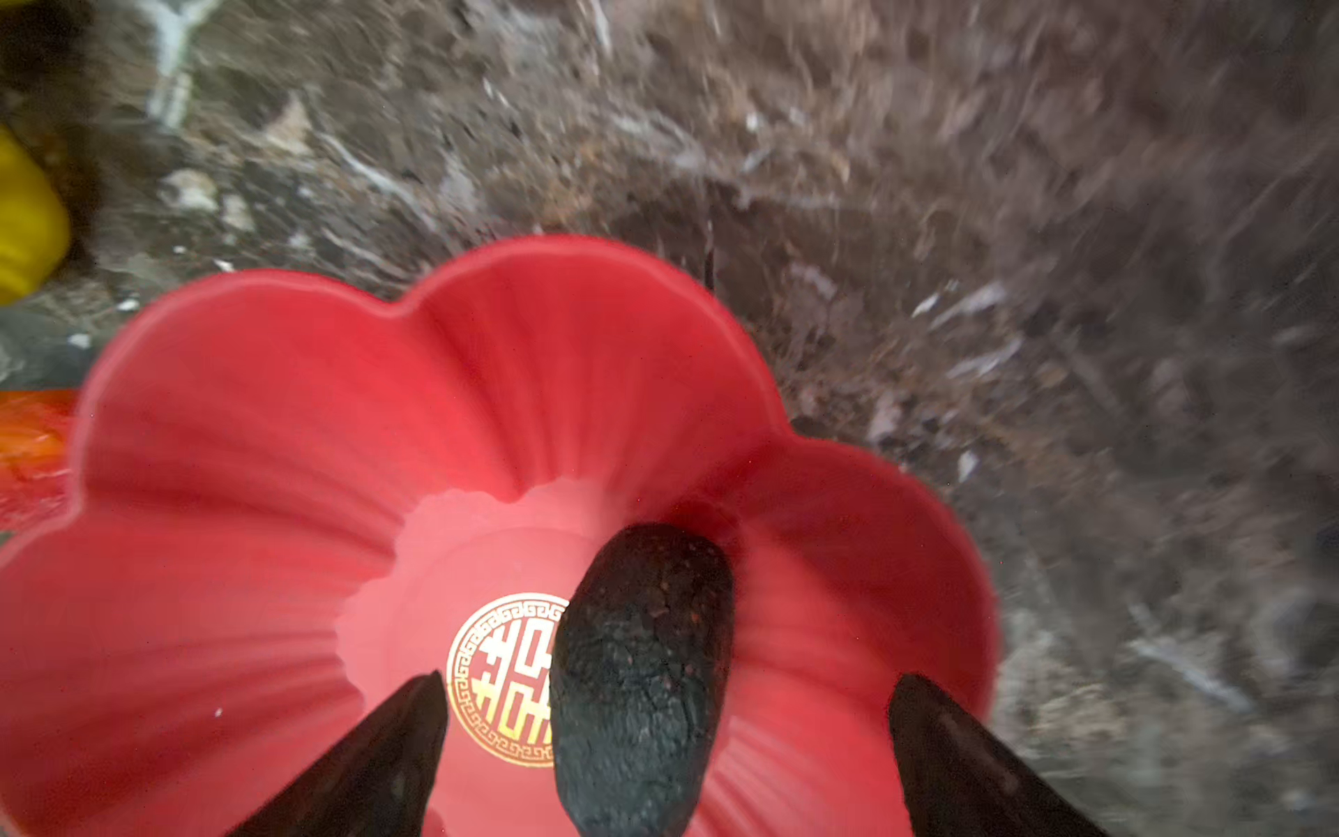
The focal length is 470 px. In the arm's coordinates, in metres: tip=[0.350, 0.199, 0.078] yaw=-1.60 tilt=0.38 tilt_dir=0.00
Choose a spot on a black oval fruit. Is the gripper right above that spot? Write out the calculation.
Black oval fruit: at (643, 674)
Going straight down, the gripper lands at: (666, 661)
Gap right in the image ~ -0.006 m
Gap up in the image ~ -0.002 m
Image right, in the arm's axes = (cos(yaw), sin(yaw)) = (cos(-1.60), sin(-1.60)) = (-0.029, -1.000)
Image up, in the arm's axes = (-sin(yaw), cos(yaw)) = (1.000, -0.029)
Move = gap right * image right + gap up * image up = -0.006 * (-0.029, -1.000) + (-0.002) * (1.000, -0.029) = (-0.002, 0.006) m
Goal = tip + move = (0.350, 0.199) + (-0.002, 0.006) = (0.348, 0.205) m
Length of the move = sqrt((-0.002)**2 + 0.006**2) = 0.006 m
Lined up (within 0.02 m)? 0.006 < 0.02, so yes
